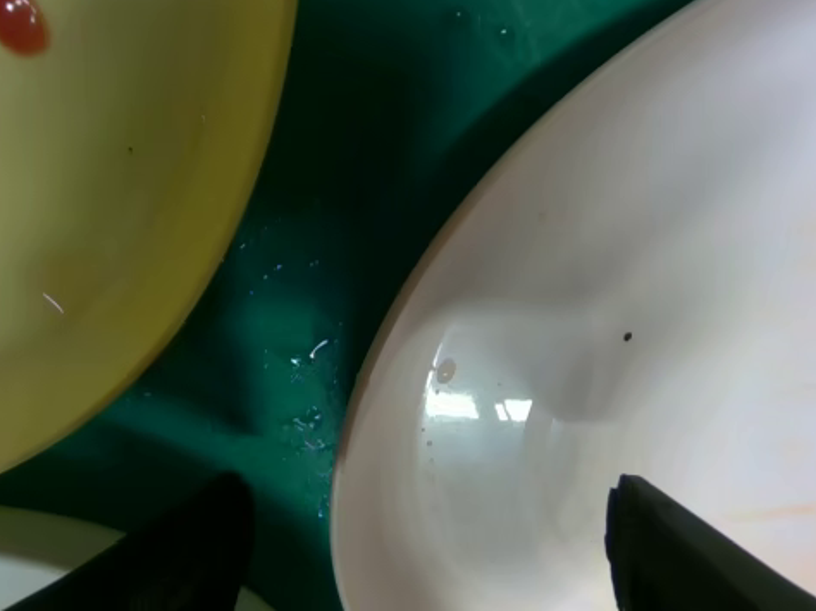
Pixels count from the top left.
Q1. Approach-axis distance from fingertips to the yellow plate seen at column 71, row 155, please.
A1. Close to 1.1 cm.

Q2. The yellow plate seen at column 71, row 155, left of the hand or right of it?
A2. It's left for the yellow plate seen at column 71, row 155.

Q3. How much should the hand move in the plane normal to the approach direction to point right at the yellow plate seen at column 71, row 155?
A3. Move 5.2 cm left and 5.6 cm up.

